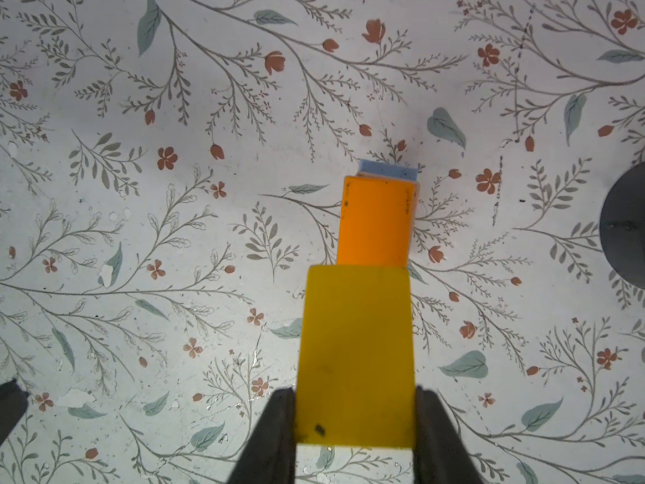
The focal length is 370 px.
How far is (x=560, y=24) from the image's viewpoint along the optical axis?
225mm

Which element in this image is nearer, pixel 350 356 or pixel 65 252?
pixel 350 356

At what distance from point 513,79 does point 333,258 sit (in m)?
0.173

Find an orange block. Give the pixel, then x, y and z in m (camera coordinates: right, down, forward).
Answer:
[377, 222], at (0.023, -0.008, 0.148)

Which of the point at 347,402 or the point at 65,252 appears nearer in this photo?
the point at 347,402

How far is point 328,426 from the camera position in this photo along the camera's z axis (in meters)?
0.096

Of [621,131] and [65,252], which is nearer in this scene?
[621,131]

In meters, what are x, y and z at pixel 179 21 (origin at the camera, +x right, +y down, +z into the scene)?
(-0.104, -0.153, 0.270)

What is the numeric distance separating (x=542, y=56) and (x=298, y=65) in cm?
17.0

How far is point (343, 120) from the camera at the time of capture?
0.260 meters

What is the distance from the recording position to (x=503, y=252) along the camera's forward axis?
0.836ft

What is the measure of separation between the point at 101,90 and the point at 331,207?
0.194m

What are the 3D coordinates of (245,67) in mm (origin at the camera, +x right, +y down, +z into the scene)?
(-55, -120, 267)

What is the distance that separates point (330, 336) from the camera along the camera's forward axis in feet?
0.337

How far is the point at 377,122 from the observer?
25.6 centimetres

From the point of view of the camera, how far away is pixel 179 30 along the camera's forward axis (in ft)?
0.890

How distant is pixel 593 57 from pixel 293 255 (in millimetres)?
246

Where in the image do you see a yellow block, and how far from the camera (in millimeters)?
[355,360], 100 millimeters

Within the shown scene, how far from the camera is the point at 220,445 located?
12.34 inches
